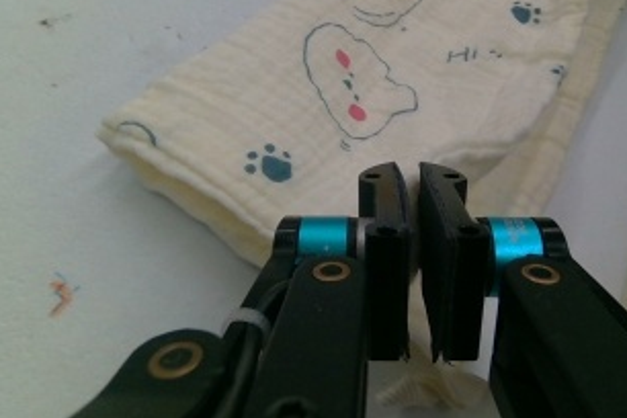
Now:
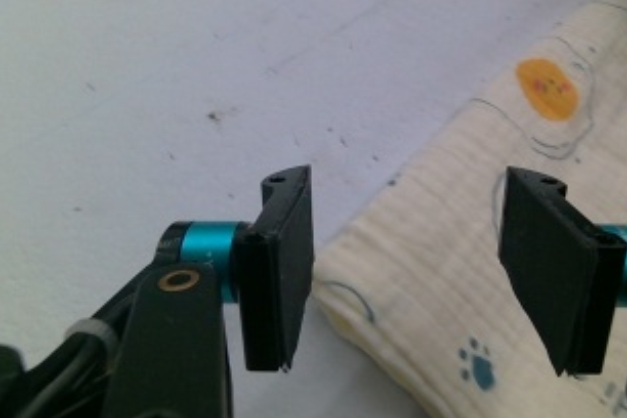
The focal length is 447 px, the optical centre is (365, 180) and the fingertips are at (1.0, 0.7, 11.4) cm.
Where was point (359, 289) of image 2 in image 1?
[147, 122]
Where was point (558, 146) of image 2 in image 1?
[382, 15]
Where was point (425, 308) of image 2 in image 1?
[213, 125]
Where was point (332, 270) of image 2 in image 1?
[124, 113]
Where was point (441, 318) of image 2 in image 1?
[230, 129]
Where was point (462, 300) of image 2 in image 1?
[261, 117]
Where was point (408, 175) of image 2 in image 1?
[222, 39]
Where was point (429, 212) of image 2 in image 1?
[234, 60]
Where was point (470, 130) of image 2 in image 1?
out of view
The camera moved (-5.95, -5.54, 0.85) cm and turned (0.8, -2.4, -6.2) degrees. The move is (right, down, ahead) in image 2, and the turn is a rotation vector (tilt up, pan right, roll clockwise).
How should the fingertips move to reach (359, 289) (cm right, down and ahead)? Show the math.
Match in image 1: (147, 122)
Lens distortion: small
Without the rotation = (147, 122) rotated by (-0.8, 2.4, 6.2) degrees = (177, 108)
Shift in x = 177 - 359 = -182 px
Pixels from centre = 177 - 365 = -188 px
Depth = (focal length · move right - pixels from centre · move ahead) / shift = (447 · (-5.95) - (-188) · 0.85) / (-182) = (-2659.65 - (-159.8)) / (-182) = -2499.85 / (-182) = 13.7 cm
Right of the camera = (x - centre x) · depth / focal length = (359 - 365) · 13.7 / 447 = -0.2 cm
Down from the camera = (y - centre y) · depth / focal length = (289 - 180) · 13.7 / 447 = 3.3 cm
Offset = (right, down, depth) - fingertips = (-0.2, 3.3, 13.7) - (1.0, 0.7, 11.4) = (-1.2, 2.6, 2.3) cm
Between the fingers? no
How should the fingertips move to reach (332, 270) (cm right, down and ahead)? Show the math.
Match in image 1: (124, 113)
Lens distortion: small
Without the rotation = (124, 113) rotated by (-0.8, 2.4, 6.2) degrees = (156, 97)
Shift in x = 156 - 332 = -176 px
Pixels from centre = 156 - 365 = -209 px
Depth = (focal length · move right - pixels from centre · move ahead) / shift = (447 · (-5.95) - (-209) · 0.85) / (-176) = (-2659.65 - (-177.65)) / (-176) = -2482 / (-176) = 14.1 cm
Right of the camera = (x - centre x) · depth / focal length = (332 - 365) · 14.1 / 447 = -1.0 cm
Down from the camera = (y - centre y) · depth / focal length = (270 - 180) · 14.1 / 447 = 2.8 cm
Offset = (right, down, depth) - fingertips = (-1.0, 2.8, 14.1) - (1.0, 0.7, 11.4) = (-2.0, 2.1, 2.7) cm
Between the fingers? no
